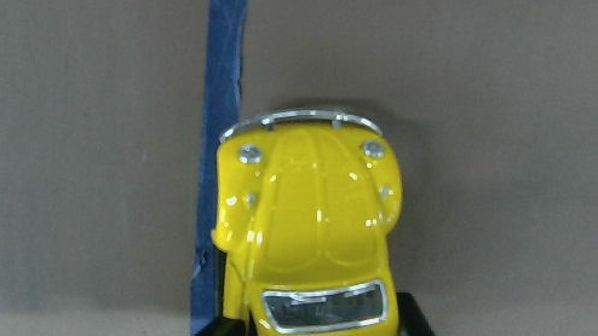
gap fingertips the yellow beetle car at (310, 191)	51 millimetres
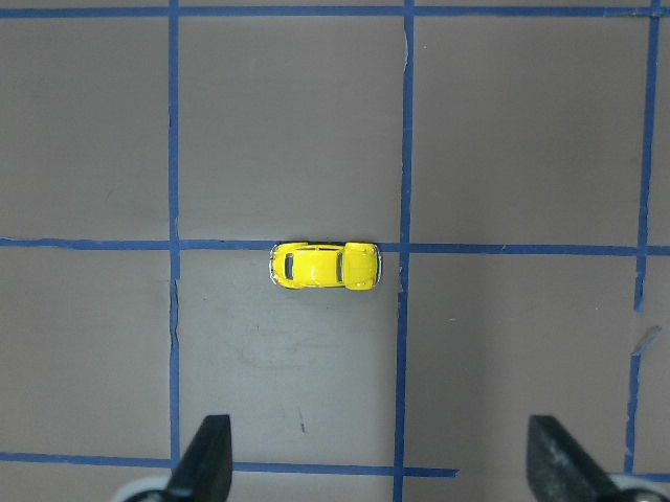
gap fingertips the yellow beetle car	315 millimetres
